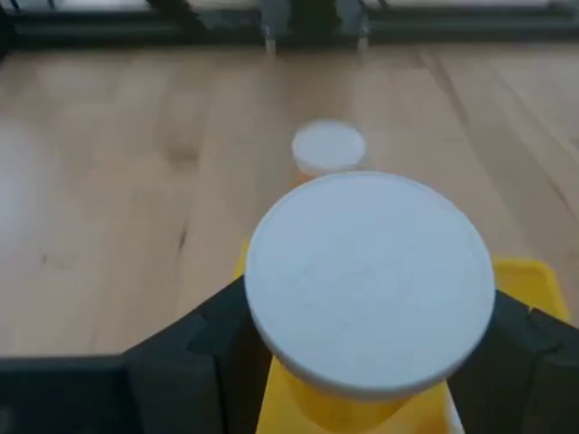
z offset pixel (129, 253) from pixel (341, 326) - 20.4 cm
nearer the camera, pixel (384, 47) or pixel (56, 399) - Pixel (56, 399)
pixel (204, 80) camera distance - 41.8 cm
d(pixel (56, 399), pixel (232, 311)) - 3.7 cm
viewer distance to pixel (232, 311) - 7.3 cm
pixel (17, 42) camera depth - 46.0 cm
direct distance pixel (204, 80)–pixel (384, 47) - 21.8 cm
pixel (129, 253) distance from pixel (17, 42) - 35.3 cm
